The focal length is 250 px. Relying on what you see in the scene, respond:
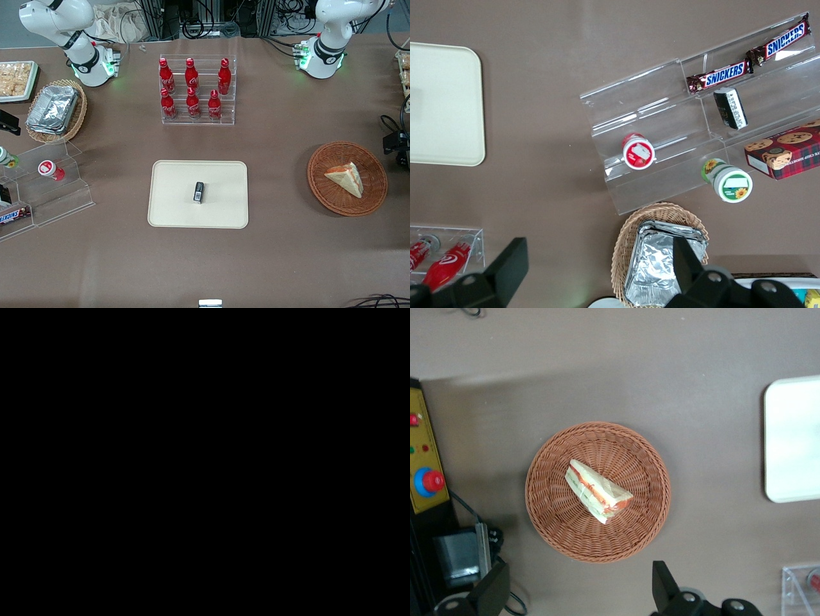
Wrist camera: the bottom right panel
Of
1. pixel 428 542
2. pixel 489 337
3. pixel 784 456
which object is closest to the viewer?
pixel 428 542

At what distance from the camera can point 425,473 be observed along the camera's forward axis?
0.475m

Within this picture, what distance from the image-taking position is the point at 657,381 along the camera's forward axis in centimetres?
52.5

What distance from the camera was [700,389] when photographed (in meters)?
0.528

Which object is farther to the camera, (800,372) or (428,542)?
(800,372)

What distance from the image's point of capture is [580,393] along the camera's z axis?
52.7 cm

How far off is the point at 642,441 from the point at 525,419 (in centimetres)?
25.4

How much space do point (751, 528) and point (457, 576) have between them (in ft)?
2.103

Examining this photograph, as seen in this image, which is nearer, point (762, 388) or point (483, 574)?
point (483, 574)

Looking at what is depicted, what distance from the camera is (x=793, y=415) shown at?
53.4 centimetres

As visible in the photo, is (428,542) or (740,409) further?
(740,409)

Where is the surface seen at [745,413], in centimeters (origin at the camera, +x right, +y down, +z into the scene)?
(28.0, -11.2, 53.5)

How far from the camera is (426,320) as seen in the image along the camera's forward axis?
1.652 ft

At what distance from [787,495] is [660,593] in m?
0.563

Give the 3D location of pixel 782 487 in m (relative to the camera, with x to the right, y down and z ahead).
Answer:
(0.371, 0.051, 0.555)

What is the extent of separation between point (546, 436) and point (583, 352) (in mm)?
191

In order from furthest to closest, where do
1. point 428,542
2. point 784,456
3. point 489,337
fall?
point 784,456 > point 489,337 > point 428,542

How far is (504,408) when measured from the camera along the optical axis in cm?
52.8

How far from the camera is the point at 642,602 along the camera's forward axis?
0.590 m

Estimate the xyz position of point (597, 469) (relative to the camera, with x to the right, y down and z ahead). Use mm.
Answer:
(-42, 9, 543)

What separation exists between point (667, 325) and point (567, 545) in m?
0.504

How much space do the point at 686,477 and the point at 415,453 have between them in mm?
543

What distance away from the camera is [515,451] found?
54.1cm
